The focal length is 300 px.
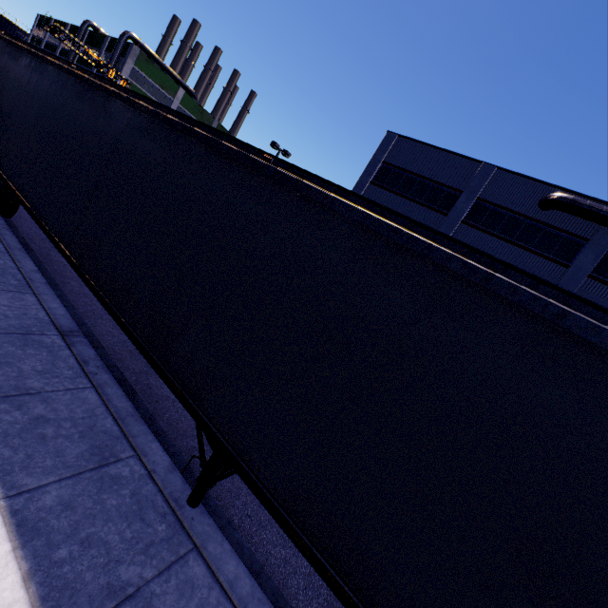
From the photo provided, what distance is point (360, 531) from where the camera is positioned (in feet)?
7.89

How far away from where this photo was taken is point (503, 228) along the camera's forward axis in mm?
20750

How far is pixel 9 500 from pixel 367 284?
358 centimetres

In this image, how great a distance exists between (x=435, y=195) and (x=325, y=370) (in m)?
24.2

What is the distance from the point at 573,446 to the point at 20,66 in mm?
11599

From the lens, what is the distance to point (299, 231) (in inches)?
118

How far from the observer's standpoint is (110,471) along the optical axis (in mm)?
3299

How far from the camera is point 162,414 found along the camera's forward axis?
485 centimetres

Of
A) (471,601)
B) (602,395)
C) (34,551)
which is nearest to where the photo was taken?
(602,395)

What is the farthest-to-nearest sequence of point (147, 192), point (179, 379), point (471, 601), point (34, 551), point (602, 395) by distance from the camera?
point (147, 192), point (179, 379), point (34, 551), point (471, 601), point (602, 395)

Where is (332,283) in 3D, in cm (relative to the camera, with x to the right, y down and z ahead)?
(26, -19, 278)

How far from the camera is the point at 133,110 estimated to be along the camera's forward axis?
15.2ft

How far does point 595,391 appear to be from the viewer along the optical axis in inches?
74.2

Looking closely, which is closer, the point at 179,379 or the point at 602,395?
the point at 602,395

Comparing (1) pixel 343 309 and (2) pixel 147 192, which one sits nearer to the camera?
(1) pixel 343 309

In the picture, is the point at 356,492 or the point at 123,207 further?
the point at 123,207

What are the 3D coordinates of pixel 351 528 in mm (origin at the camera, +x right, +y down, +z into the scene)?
(385, 1801, 2438)

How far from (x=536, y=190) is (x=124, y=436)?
25609 millimetres

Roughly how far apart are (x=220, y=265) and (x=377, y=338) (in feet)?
6.34

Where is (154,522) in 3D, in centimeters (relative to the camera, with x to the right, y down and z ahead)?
(-152, 222, 309)

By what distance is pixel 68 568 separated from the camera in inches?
95.6

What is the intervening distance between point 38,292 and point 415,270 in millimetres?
6336

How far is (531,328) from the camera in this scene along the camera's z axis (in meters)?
2.07
